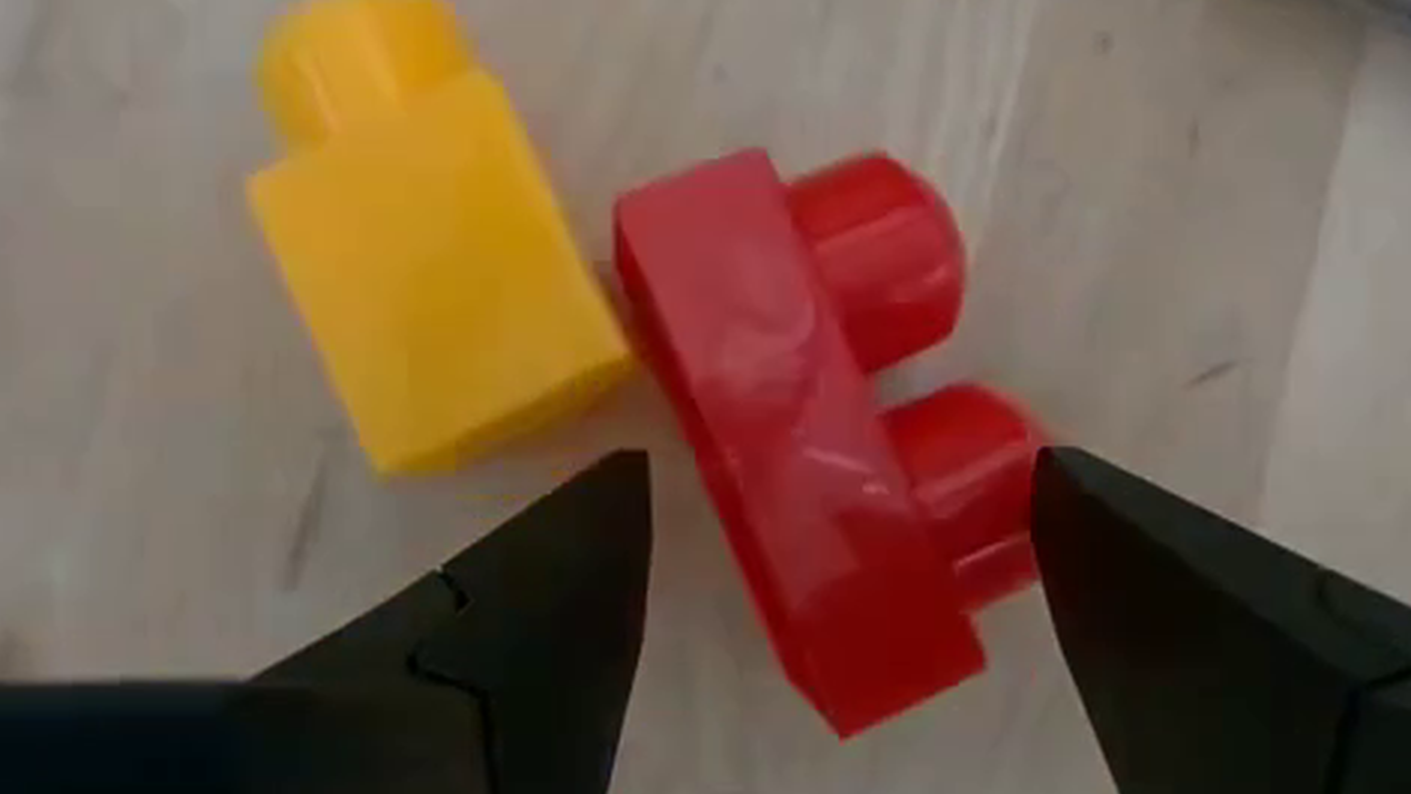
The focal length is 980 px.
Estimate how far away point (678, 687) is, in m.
0.133
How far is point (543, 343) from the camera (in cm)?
10.7
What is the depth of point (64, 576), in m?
0.133
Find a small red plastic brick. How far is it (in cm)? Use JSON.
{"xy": [816, 435], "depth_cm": 10.5}
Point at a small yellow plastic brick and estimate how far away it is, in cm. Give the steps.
Pixel: (423, 253)
Opposite edges: (309, 0), (514, 436)
Apparent span = √((514 − 309)² + (436 − 0)²) = 482 px
True span ≈ 5.6 cm
Distance from the camera = focal length × true span ÷ apparent span = 980 × 5.6 ÷ 482 = 11.4 cm
